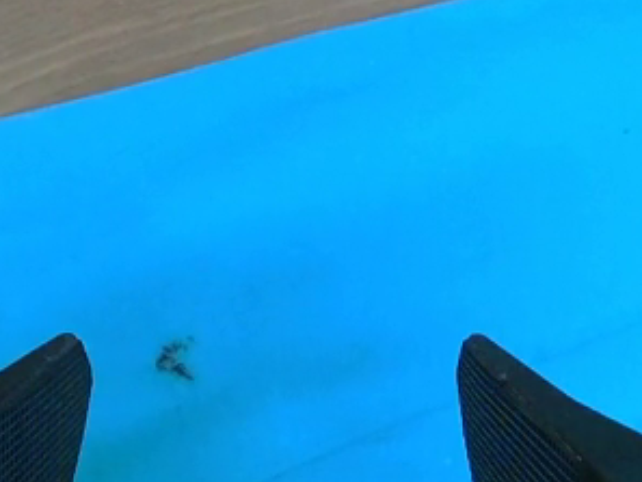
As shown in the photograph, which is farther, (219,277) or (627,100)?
(627,100)

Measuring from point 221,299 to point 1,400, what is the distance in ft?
0.424

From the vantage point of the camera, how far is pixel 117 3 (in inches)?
9.56

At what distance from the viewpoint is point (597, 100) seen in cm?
26.7

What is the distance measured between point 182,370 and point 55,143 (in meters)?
0.073

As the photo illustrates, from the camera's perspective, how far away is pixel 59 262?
0.231 m

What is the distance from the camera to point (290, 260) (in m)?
0.243

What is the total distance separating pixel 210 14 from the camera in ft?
0.817

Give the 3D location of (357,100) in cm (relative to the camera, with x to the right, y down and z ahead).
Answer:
(1.1, -4.2, 25.4)

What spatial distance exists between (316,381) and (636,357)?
0.104 meters

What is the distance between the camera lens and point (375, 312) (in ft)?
0.812

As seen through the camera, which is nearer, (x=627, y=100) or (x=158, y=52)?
(x=158, y=52)

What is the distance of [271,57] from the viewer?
0.251 metres

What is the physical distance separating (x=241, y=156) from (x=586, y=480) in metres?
0.175

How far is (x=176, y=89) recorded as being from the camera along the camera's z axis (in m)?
0.244

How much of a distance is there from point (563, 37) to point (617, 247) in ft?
0.225

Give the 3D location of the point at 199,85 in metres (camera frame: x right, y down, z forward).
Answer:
(-0.035, -0.045, 0.245)

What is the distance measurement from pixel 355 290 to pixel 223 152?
55 millimetres

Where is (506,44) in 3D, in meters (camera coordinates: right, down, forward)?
(0.058, -0.062, 0.267)

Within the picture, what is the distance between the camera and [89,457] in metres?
0.227

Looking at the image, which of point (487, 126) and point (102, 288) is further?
point (487, 126)
